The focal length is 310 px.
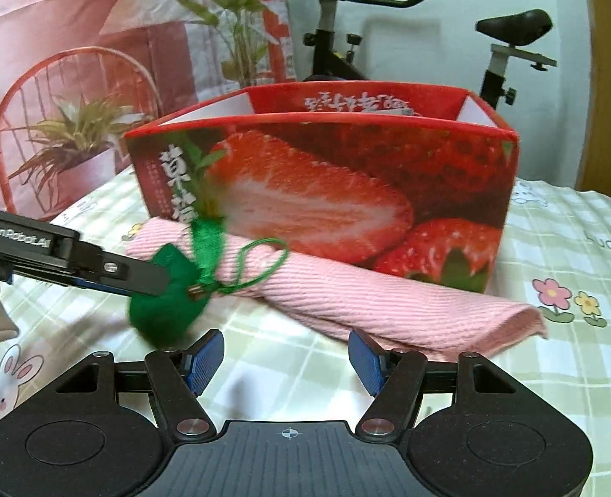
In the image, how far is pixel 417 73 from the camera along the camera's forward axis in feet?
3.443

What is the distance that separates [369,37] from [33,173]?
4.147 feet

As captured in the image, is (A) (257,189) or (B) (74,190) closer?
(A) (257,189)

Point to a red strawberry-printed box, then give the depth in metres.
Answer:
(343, 194), 0.197 metres

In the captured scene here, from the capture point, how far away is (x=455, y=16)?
0.831 m

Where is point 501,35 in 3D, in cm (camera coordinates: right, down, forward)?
(55.1, -58.8, 58.4)

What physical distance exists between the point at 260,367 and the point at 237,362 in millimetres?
16

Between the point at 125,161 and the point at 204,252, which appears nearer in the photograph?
the point at 204,252

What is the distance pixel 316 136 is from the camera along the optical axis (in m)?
0.181

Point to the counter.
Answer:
(574, 371)

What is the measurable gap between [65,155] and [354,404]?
677 mm

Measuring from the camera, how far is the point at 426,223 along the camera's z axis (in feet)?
0.609

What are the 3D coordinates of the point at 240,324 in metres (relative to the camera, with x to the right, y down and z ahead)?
(-0.046, 0.054, 0.217)

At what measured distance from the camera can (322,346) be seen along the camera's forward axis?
19.7 centimetres

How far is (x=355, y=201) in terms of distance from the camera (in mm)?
196

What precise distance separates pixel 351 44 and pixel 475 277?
99.7 centimetres

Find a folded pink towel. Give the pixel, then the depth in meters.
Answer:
(377, 304), 0.188 meters

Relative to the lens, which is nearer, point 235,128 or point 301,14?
point 235,128

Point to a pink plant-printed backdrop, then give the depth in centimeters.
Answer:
[70,51], 40.5 centimeters

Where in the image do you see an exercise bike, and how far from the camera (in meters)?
(507, 51), 0.612 meters

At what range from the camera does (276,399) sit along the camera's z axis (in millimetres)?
167

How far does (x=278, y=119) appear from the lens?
0.600ft
